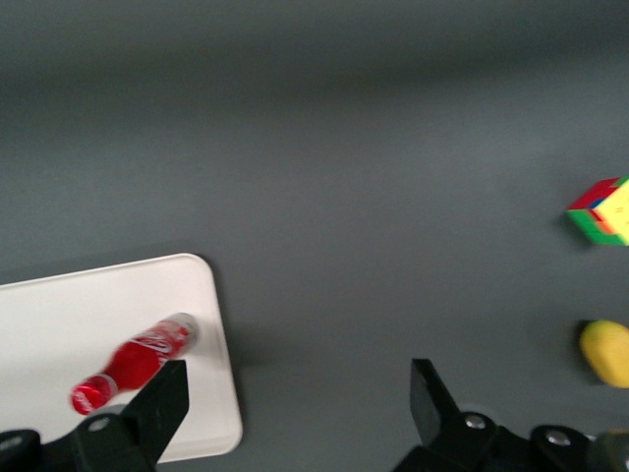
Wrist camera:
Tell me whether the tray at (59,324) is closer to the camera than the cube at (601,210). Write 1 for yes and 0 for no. 0
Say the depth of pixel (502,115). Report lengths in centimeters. Around 47 cm.
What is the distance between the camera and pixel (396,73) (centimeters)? Maybe 47 cm.
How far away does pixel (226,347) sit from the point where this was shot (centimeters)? Maybe 49 cm.
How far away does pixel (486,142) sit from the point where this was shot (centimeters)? Approximately 47 cm.
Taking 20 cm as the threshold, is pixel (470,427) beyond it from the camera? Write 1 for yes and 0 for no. 0
